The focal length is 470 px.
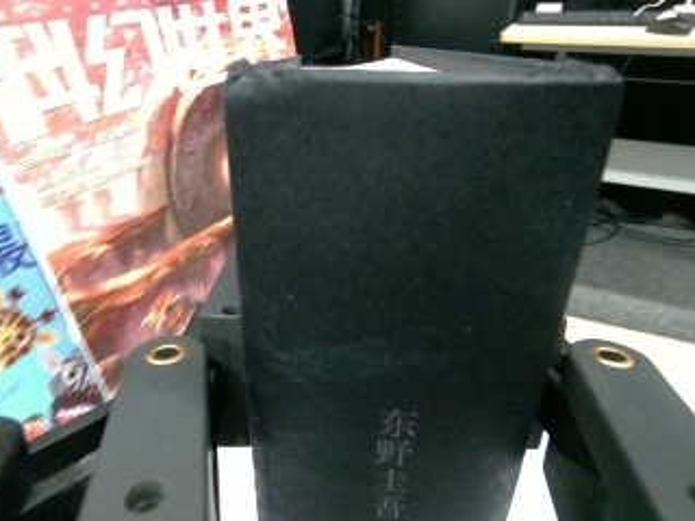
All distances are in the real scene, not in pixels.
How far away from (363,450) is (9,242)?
0.245 metres

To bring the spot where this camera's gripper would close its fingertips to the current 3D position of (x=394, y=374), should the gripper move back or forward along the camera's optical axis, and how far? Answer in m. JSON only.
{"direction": "back", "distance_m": 0.046}

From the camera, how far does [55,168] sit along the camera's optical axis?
192mm

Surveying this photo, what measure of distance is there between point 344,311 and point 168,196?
0.684 ft

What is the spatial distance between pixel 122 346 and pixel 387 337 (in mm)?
207

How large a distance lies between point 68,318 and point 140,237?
5.1cm

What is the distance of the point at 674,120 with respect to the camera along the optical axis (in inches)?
62.07

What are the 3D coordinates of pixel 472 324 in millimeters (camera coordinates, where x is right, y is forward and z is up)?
(16, 64, -9)

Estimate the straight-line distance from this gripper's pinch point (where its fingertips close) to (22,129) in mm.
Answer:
159

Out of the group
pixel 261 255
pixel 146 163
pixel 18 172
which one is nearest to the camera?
pixel 261 255

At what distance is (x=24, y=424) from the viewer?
0.833ft

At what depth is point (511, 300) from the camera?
6.2cm

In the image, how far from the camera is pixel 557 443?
78mm

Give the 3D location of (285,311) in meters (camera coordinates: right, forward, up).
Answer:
(-0.008, 0.063, -0.007)

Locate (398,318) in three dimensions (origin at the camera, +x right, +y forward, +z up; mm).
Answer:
(7, 63, -8)

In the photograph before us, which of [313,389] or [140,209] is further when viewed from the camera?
[140,209]

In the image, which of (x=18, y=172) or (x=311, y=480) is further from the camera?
(x=18, y=172)

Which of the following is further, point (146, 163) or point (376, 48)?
point (376, 48)

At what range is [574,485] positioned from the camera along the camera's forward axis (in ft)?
0.237

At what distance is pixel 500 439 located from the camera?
73 mm

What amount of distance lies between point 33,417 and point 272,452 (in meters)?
0.254

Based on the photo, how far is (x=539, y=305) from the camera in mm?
63

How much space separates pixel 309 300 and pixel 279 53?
27.0cm

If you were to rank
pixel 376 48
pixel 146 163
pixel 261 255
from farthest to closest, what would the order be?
pixel 376 48
pixel 146 163
pixel 261 255

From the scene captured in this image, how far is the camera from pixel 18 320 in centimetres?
24.4

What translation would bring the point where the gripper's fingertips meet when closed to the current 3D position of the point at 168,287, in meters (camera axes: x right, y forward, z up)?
(-0.100, 0.139, -0.008)

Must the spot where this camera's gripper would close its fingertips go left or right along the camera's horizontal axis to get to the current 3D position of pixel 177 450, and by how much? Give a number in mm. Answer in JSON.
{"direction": "left", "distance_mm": 23}
